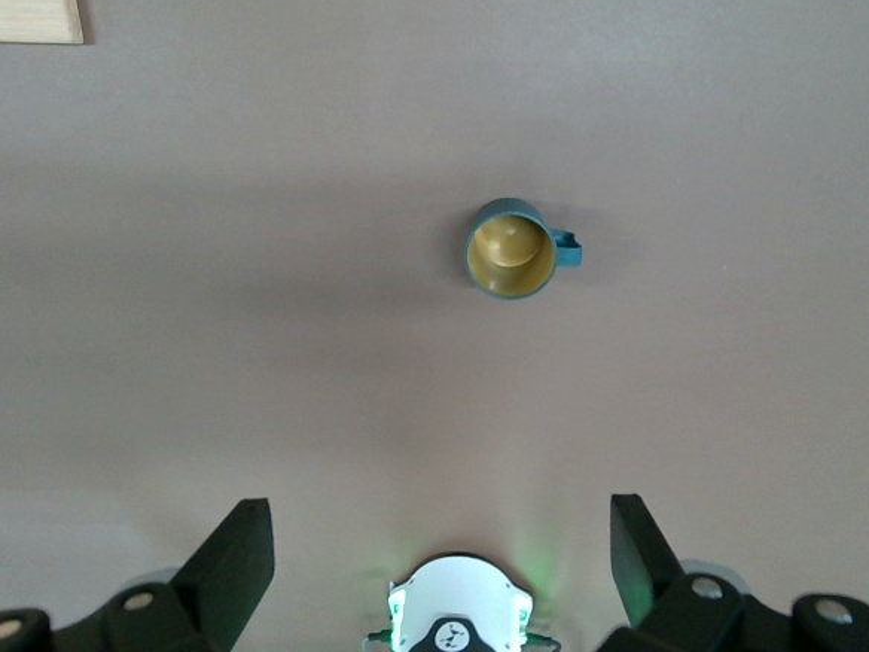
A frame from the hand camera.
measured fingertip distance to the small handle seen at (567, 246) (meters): 0.439
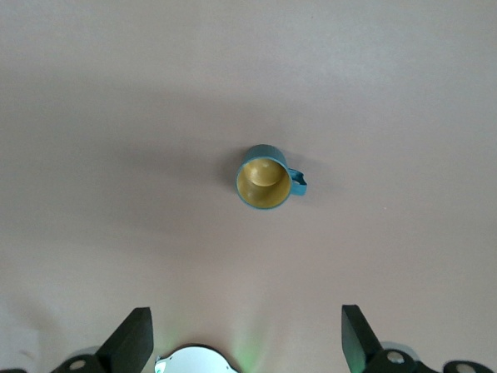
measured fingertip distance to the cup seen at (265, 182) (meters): 0.396
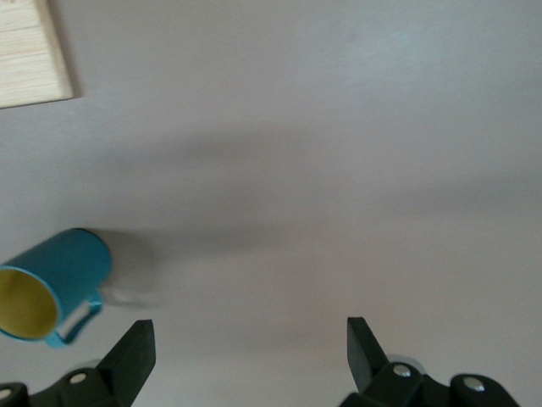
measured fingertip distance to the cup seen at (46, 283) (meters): 0.225
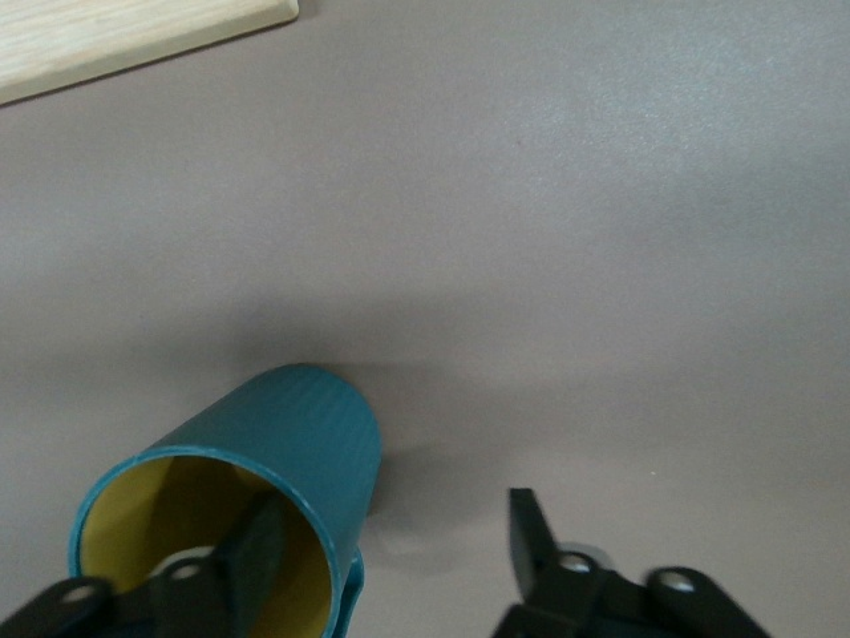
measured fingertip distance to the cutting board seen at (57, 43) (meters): 0.226
